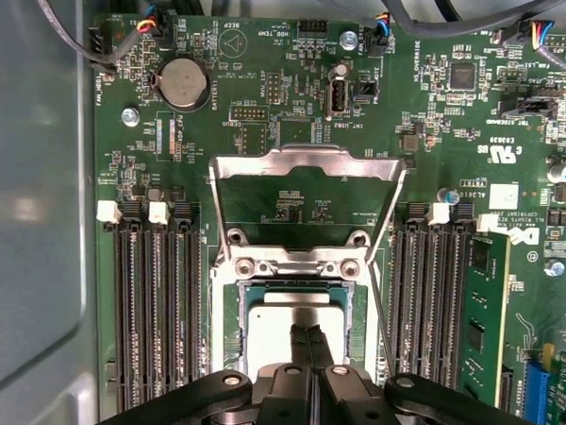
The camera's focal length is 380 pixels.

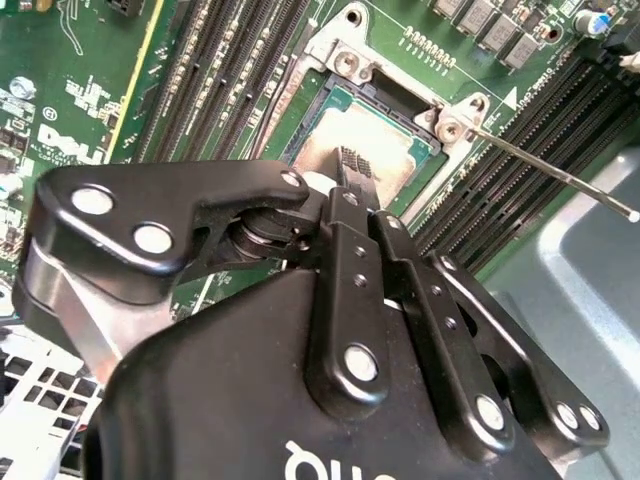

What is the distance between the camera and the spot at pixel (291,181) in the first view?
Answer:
Close to 16.9 centimeters.
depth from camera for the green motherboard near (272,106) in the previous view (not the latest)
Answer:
Its depth is about 16.7 centimeters.
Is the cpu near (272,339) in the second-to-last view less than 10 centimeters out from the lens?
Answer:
No
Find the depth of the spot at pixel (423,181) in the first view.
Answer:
The camera is 17.1 centimeters from the spot at pixel (423,181) in the first view.
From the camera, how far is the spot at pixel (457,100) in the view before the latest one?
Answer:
The depth is 16.8 centimeters.
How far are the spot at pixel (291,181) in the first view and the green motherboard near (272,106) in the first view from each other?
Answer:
It comes to 3.5 centimeters.
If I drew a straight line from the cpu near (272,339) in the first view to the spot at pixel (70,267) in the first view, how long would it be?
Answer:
9.1 centimeters
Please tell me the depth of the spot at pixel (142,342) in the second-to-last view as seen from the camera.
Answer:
Somewhere near 17.1 centimeters.
